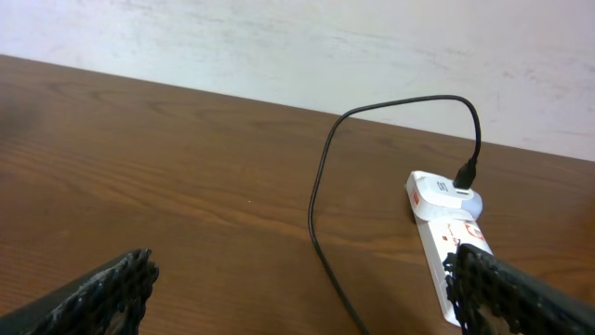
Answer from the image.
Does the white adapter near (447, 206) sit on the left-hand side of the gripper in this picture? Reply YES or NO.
NO
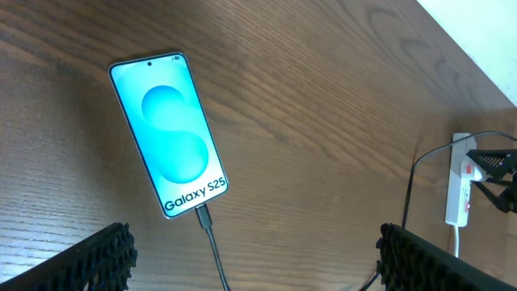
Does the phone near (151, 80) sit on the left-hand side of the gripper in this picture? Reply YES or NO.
YES
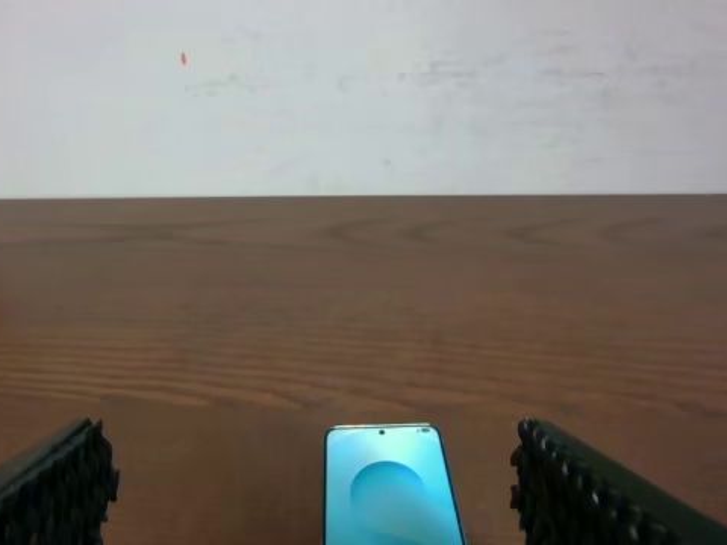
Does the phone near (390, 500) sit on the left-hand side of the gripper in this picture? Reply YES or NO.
NO
